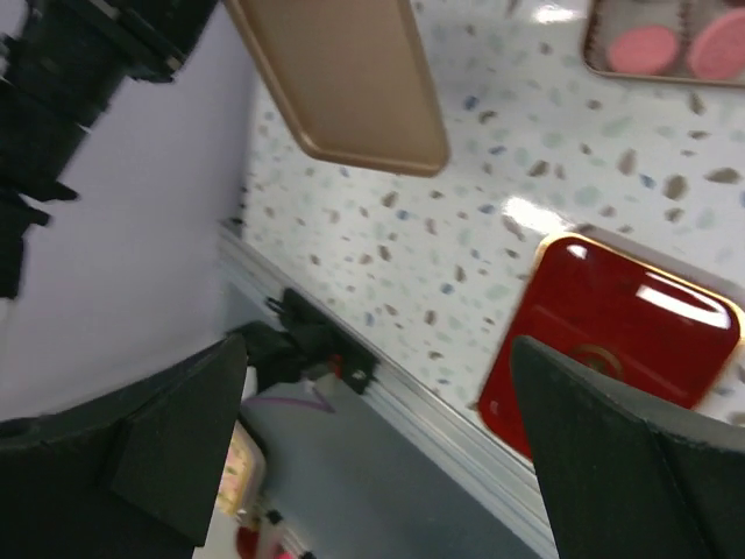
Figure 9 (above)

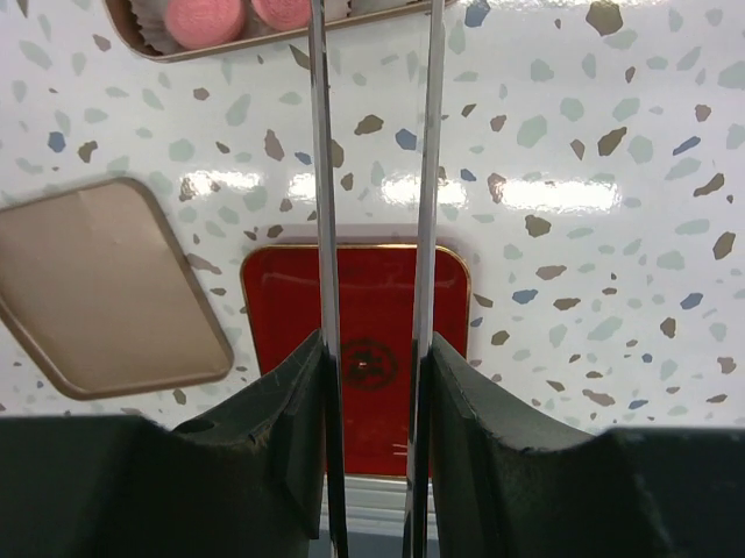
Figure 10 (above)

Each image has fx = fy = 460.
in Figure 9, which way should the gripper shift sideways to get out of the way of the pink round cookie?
Left
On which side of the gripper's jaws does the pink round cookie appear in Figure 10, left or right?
Left
